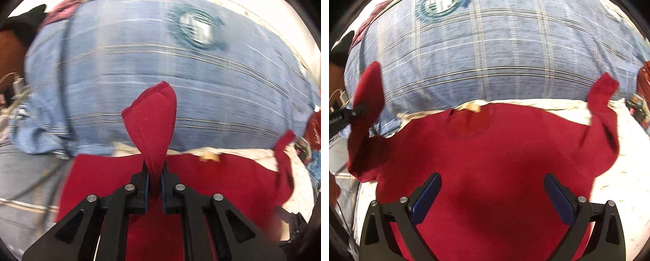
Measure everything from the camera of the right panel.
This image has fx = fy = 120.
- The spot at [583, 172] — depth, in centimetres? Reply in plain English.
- In this image, the depth of the spot at [583, 172] is roughly 13.1 cm.
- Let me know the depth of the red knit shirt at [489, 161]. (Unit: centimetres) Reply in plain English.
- The red knit shirt at [489, 161] appears at a camera distance of 16.9 cm.
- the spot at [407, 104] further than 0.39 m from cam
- no
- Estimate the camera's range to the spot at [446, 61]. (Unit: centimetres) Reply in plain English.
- The distance between the lens and the spot at [446, 61] is 22.7 cm.
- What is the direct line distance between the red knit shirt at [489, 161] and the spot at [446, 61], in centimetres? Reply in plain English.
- The straight-line distance between the red knit shirt at [489, 161] and the spot at [446, 61] is 23.4 cm.
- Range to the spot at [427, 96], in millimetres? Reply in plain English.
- The z-distance from the camera to the spot at [427, 96] is 265 mm.
